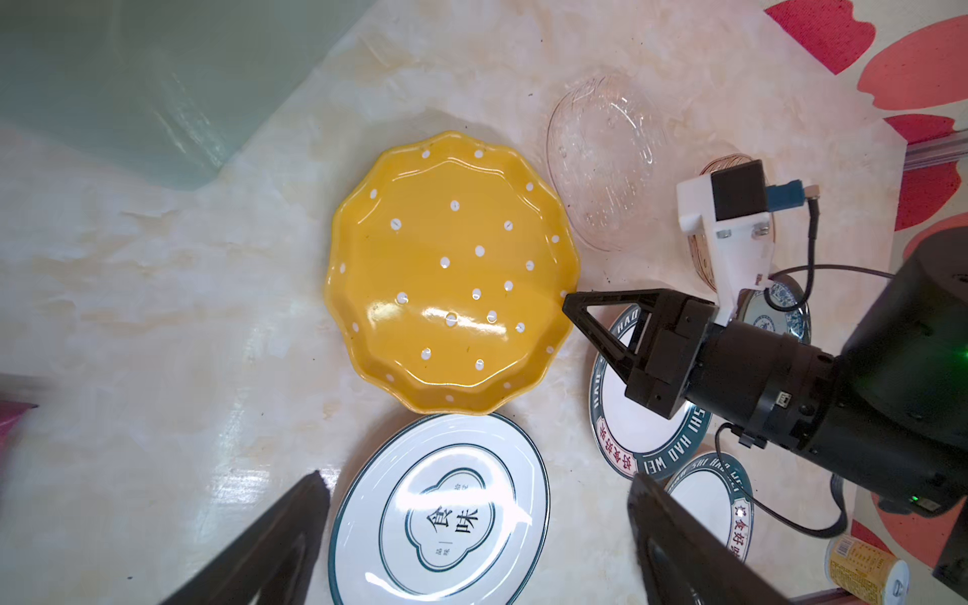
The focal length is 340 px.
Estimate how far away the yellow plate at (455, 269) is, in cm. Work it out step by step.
True span ~ 20.0 cm
Edges: (329, 260), (575, 288)
Span in pixels = sqrt((575 - 329)**2 + (288 - 260)**2) = 248 px
Depth = focal length * true span / span in pixels = 340 * 20.0 / 248 = 27.4 cm
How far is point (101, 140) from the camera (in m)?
0.195
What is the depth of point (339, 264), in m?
0.227
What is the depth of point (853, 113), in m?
0.512
